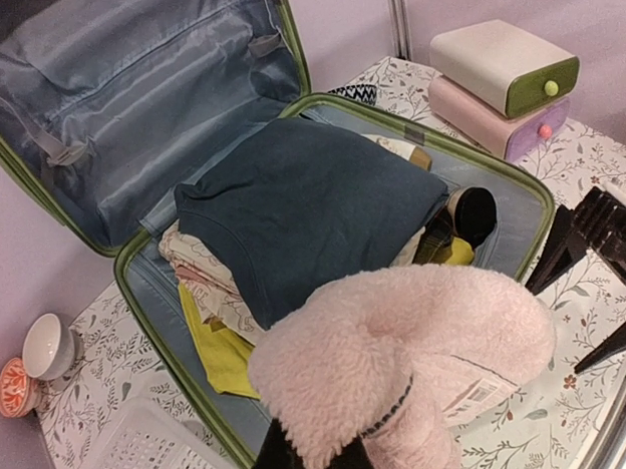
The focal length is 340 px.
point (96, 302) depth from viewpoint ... 54.0 cm
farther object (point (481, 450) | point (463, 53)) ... Point (463, 53)
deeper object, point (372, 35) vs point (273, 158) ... Point (372, 35)
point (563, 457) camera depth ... 25.0 cm
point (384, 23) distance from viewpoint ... 71.7 cm
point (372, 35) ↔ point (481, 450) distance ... 82.8 cm
